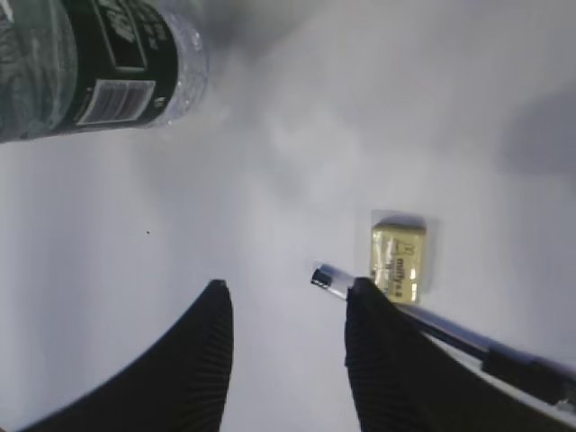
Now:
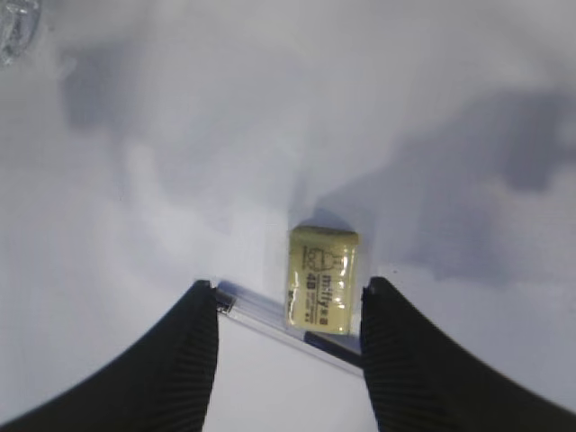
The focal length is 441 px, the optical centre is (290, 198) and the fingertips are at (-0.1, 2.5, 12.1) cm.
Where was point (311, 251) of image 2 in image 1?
[388, 241]
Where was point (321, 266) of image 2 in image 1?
[396, 252]
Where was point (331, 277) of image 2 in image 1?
[403, 260]
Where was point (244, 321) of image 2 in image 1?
[341, 295]
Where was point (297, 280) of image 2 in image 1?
[379, 262]
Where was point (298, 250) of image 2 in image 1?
[378, 240]
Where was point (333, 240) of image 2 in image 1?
[405, 233]
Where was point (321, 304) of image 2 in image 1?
[396, 281]
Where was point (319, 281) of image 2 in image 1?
[394, 263]
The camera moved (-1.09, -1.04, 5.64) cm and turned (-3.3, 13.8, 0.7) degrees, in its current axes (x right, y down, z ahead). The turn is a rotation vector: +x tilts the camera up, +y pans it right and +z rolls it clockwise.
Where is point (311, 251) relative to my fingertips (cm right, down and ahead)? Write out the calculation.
In image 1: (388, 241)
Lens distortion: small
Corrected for the turn = (388, 241) rotated by (3.3, -13.8, -0.7) degrees = (280, 214)
Disparity in y = 214 − 251 = -37 px
Pixels from centre = 214 − 198 = 16 px
Depth = (focal length × move down − pixels from centre × move ahead) / disparity = (441 × (-1.04) − 16 × 5.64) / (-37) = (-458.64 − 90.24) / (-37) = -548.88 / (-37) = 14.8 cm
Right of the camera = (x − centre x) × depth / focal length = (311 − 290) × 14.8 / 441 = 0.7 cm
Down from the camera = (y − centre y) × depth / focal length = (251 − 198) × 14.8 / 441 = 1.8 cm
From the fingertips = (right, down, depth) − fingertips = (0.7, 1.8, 14.8) − (-0.1, 2.5, 12.1) = (0.8, -0.7, 2.7) cm
If I closed now, would that point be between the fingertips? no
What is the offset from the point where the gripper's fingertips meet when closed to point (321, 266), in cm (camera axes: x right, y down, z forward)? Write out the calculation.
In image 1: (396, 252)
Lens distortion: small
Corrected for the turn = (396, 252) rotated by (3.3, -13.8, -0.7) degrees = (288, 225)
Disparity in y = 225 − 266 = -41 px
Pixels from centre = 225 − 198 = 27 px
Depth = (focal length × move down − pixels from centre × move ahead) / disparity = (441 × (-1.04) − 27 × 5.64) / (-41) = (-458.64 − 152.28) / (-41) = -610.92 / (-41) = 14.9 cm
Right of the camera = (x − centre x) × depth / focal length = (321 − 290) × 14.9 / 441 = 1.0 cm
Down from the camera = (y − centre y) × depth / focal length = (266 − 198) × 14.9 / 441 = 2.3 cm
From the fingertips = (right, down, depth) − fingertips = (1.0, 2.3, 14.9) − (-0.1, 2.5, 12.1) = (1.1, -0.2, 2.8) cm
If I closed now, would that point be between the fingertips? no
